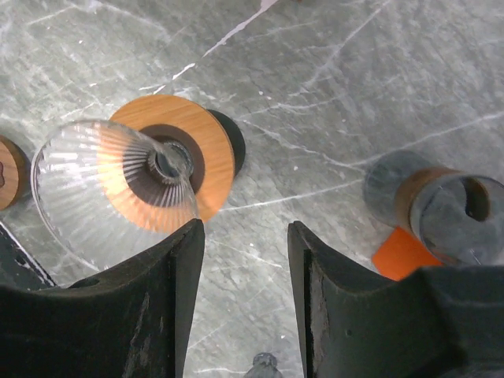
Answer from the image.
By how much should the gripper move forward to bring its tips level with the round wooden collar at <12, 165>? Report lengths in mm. 158 mm ahead.
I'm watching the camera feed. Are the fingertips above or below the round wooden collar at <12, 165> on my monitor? The fingertips appear below the round wooden collar at <12, 165> in the picture.
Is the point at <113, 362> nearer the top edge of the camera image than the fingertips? No.
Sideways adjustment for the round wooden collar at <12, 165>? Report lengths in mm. It comes to 278 mm to the left.
